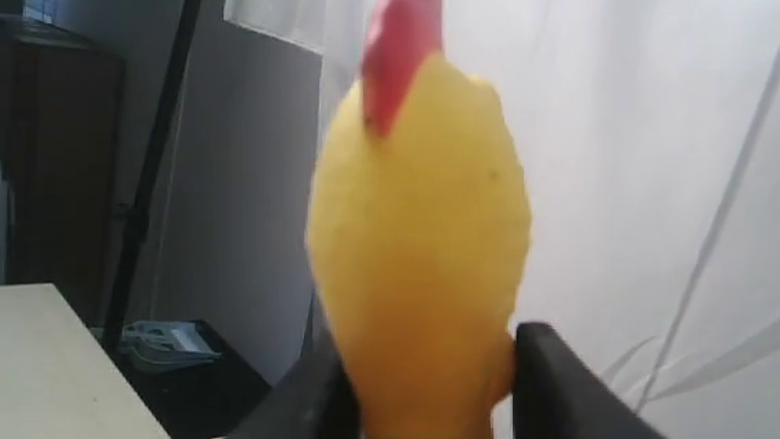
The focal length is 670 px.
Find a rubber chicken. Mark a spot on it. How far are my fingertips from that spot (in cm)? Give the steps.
Where the fingertips would meet: pixel (433, 370), depth ≈ 12.0 cm
Rubber chicken: pixel (418, 222), depth ≈ 8.7 cm
Forward = object depth - fingertip depth = 8.7 - 12.0 = -3.3 cm
Right of the fingertips ≈ -0.2 cm
Down from the fingertips ≈ -2.8 cm
Straight-line distance = √(forward² + right² + down²) = √((-3.3)² + (-0.2)² + (-2.8)²) = 4.3 cm
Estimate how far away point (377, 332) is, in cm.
9.0
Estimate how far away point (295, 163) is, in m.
1.051
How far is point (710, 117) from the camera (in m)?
0.384
